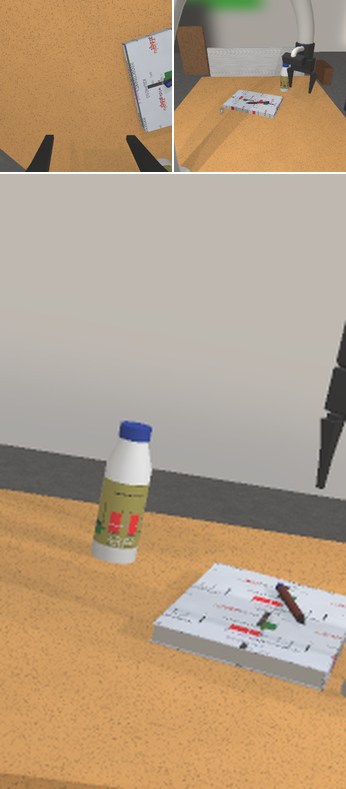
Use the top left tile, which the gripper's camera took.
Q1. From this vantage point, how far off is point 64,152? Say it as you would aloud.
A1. twenty-seven centimetres

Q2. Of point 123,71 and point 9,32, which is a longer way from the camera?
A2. point 123,71

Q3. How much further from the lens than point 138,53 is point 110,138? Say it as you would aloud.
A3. six centimetres

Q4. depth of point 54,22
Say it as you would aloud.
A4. twenty centimetres

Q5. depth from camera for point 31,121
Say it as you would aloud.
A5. twenty-five centimetres

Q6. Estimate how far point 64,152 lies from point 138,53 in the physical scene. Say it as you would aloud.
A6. twenty centimetres

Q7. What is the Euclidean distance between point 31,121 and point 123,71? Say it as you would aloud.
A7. sixteen centimetres

